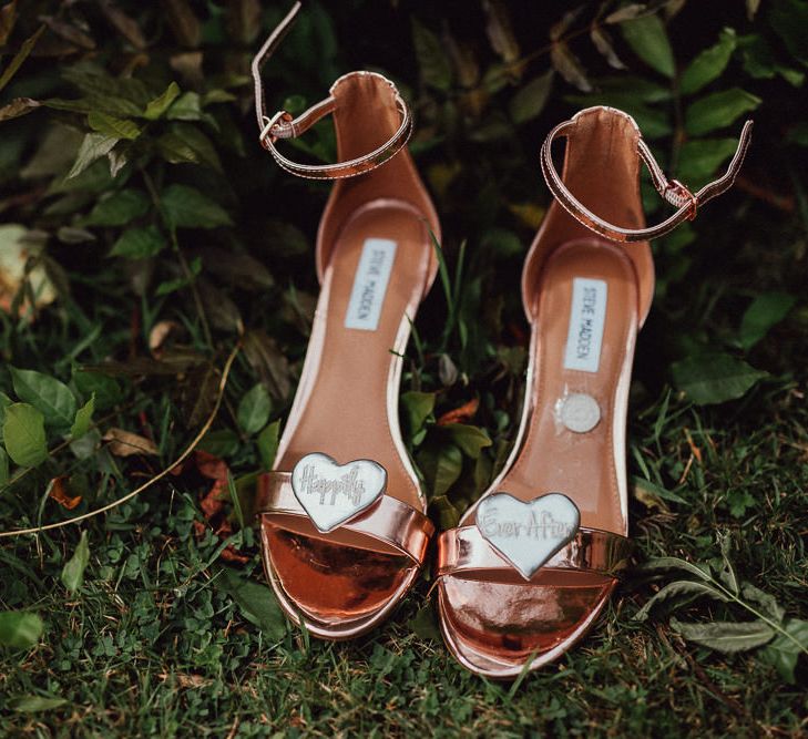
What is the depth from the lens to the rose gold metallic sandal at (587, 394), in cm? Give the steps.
Opposite edges: (638, 128), (480, 674)
Real size parallel to the image plane ≈ 25.1 cm
Size in pixels = √((638 − 480)² + (674 − 128)²) = 568 px
Focal length ≈ 1270 px
Depth = focal length × real size / size in pixels = 1270 × 25.1 / 568 = 56.1 cm
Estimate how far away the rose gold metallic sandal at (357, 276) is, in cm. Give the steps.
Opposite edges: (297, 3), (309, 631)
Real size parallel to the image plane ≈ 28.6 cm
Size in pixels = √((309 − 297)² + (631 − 3)²) = 628 px
Depth = focal length × real size / size in pixels = 1270 × 28.6 / 628 = 57.8 cm
